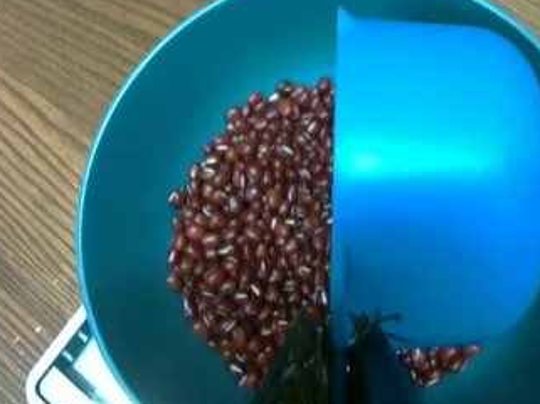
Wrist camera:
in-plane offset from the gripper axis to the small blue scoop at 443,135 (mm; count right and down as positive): (18, -29)
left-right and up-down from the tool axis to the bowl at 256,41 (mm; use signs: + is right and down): (-37, -22)
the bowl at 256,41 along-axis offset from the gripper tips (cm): 13.5
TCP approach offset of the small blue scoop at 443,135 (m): 0.026
